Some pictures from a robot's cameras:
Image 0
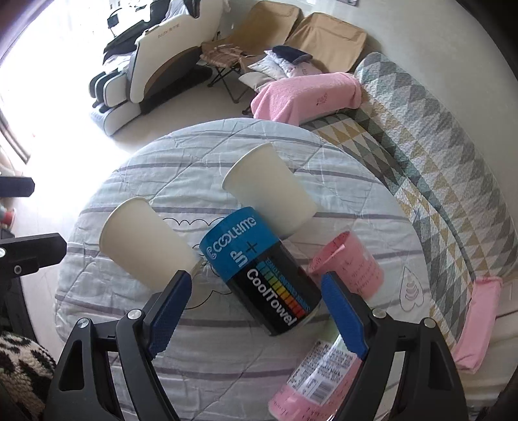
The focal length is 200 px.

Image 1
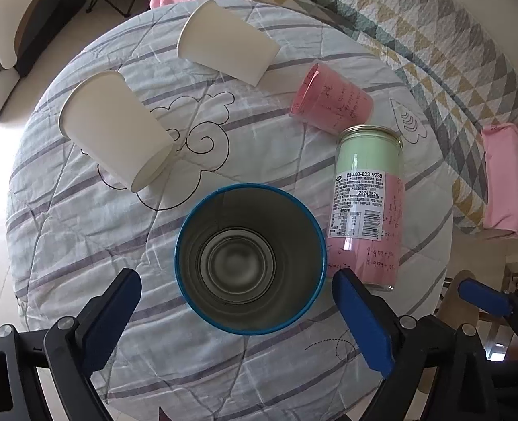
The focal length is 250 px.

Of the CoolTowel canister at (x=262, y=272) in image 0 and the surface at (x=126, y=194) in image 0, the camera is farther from the surface at (x=126, y=194) in image 0.
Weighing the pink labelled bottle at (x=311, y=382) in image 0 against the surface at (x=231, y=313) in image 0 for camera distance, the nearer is the pink labelled bottle at (x=311, y=382) in image 0.
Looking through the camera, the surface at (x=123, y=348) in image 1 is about 16.8 centimetres away.
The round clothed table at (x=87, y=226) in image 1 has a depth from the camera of 18.0 centimetres.
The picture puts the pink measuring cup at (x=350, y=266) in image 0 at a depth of 16.4 centimetres.
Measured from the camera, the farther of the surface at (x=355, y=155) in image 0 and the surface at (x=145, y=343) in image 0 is the surface at (x=355, y=155) in image 0.
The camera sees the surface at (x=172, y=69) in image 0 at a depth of 111.2 centimetres.
